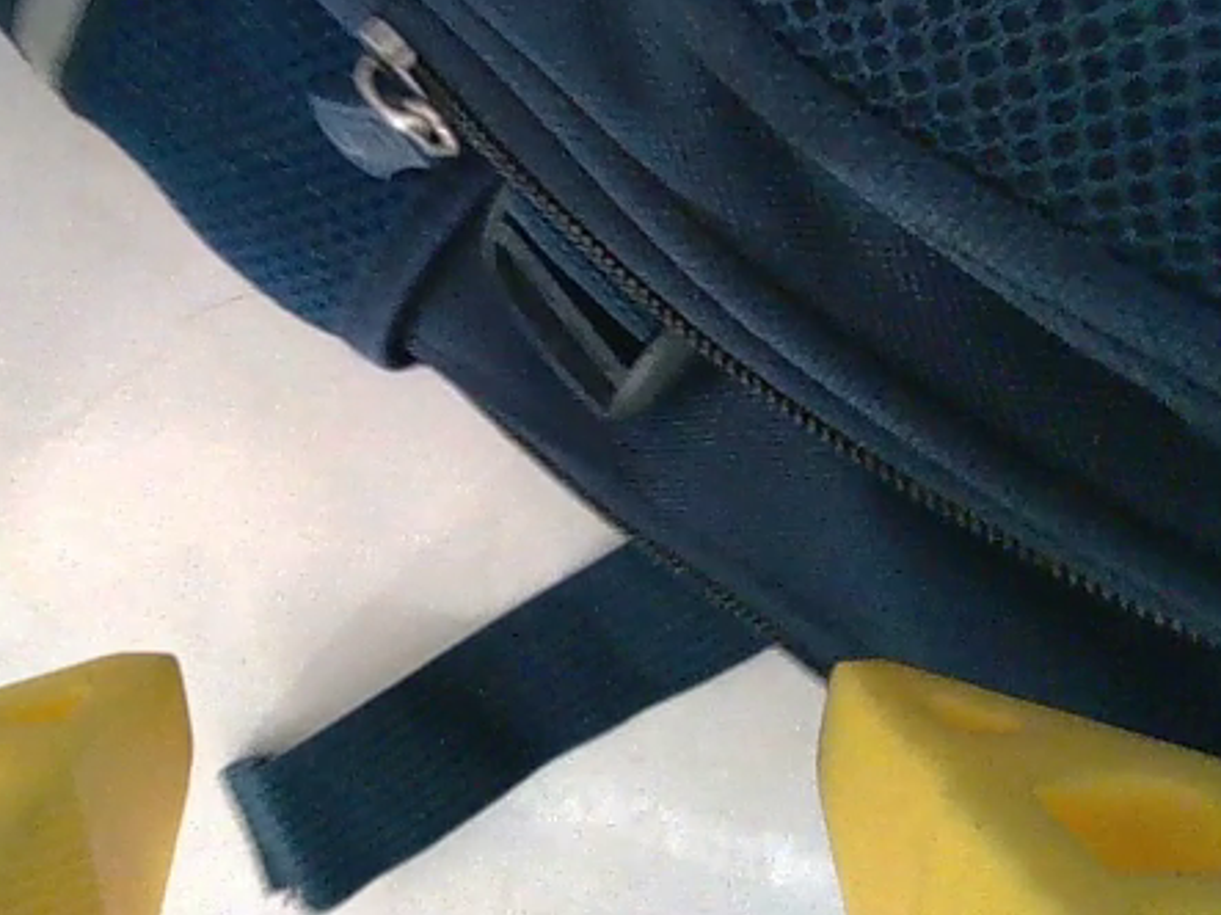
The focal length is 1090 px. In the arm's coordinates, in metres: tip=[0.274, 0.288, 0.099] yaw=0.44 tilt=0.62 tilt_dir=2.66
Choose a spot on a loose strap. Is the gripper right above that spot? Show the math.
Loose strap: at (469, 726)
Going straight down, the gripper lands at: (689, 564)
Error right in the picture ≈ -0.041 m
Error up in the picture ≈ -0.034 m
Picture right, in the arm's axes = (cos(yaw), sin(yaw)) = (cos(0.44), sin(0.44)) = (0.905, 0.426)
Picture up, in the arm's axes = (-sin(yaw), cos(yaw)) = (-0.426, 0.905)
Move = error right × picture right + error up × picture up = -0.041 × (0.905, 0.426) + (-0.034) × (-0.426, 0.905) = (-0.023, -0.048) m
Goal = tip + move = (0.274, 0.288) + (-0.023, -0.048) = (0.251, 0.240) m
Distance to move = √((-0.023)² + (-0.048)²) = 0.053 m
Lined up (within 0.02 m)? 0.053 ≥ 0.02, so no
